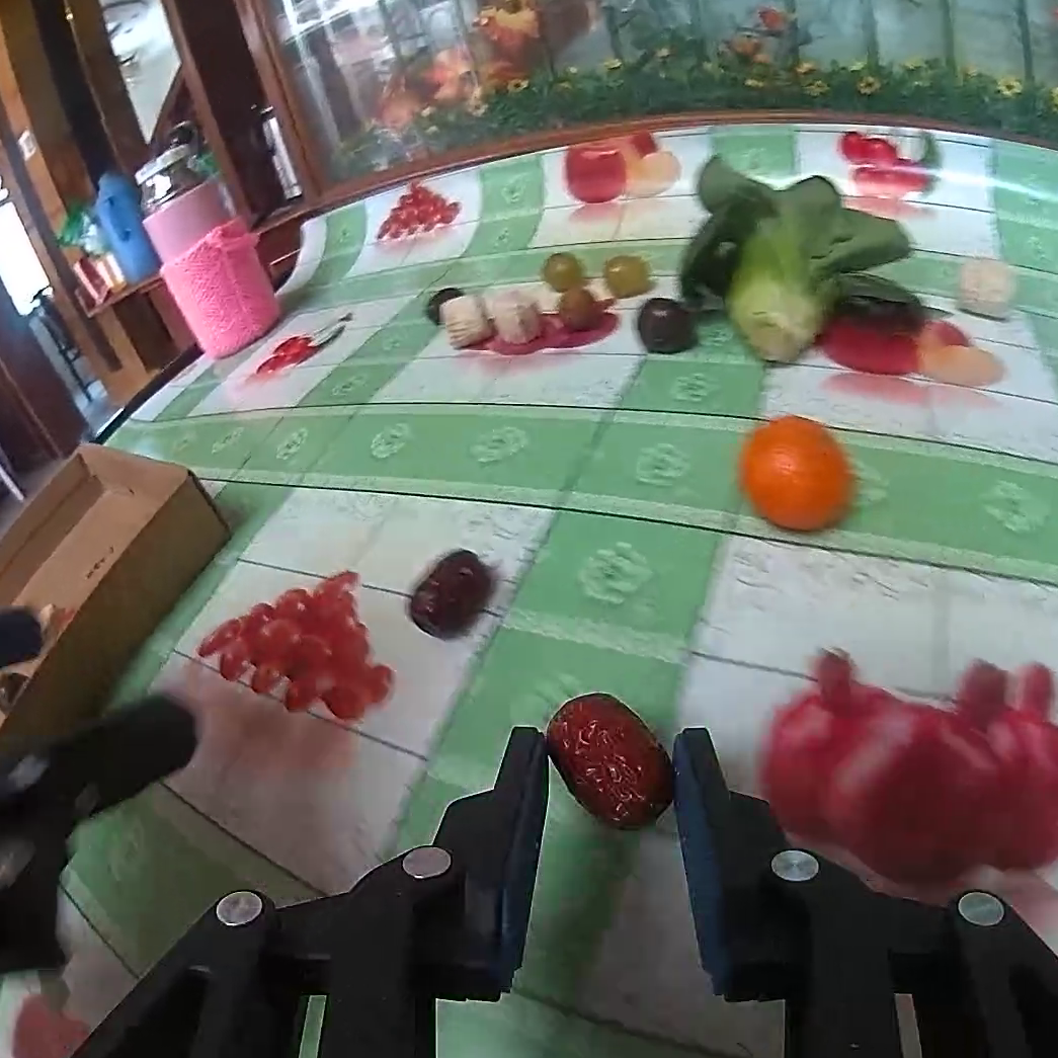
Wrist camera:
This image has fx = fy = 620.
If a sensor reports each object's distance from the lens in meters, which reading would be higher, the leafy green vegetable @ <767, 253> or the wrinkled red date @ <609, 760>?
the leafy green vegetable
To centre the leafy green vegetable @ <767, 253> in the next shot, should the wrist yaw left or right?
right
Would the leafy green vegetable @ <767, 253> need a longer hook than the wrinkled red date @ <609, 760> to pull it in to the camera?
yes
